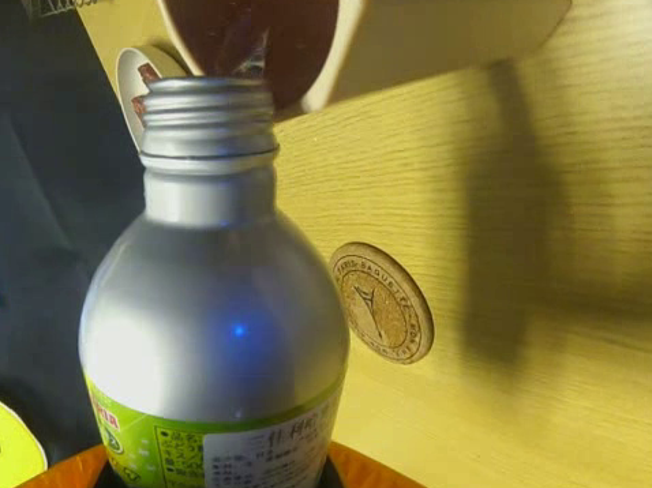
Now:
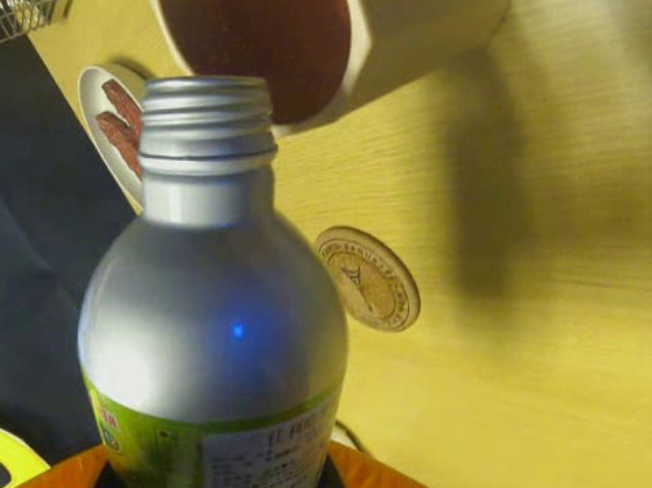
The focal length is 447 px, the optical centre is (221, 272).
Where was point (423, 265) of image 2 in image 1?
[440, 296]
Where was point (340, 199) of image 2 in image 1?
[362, 213]
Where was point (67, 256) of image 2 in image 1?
[88, 237]
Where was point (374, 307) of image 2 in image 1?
[384, 334]
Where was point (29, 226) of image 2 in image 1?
[57, 203]
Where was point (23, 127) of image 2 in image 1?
[65, 104]
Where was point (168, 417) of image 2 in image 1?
moved
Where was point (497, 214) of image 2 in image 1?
[516, 257]
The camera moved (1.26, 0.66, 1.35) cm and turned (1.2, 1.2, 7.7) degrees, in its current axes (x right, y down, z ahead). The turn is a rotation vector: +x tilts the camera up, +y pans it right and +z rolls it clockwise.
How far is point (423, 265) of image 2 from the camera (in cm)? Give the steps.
Same point in image 1: (440, 296)
Lens distortion: too large to triangulate
Depth by eye ≈ 23.6 cm
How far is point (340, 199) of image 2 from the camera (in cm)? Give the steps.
Same point in image 1: (362, 213)
Lens distortion: too large to triangulate
Depth by eye ≈ 26.0 cm
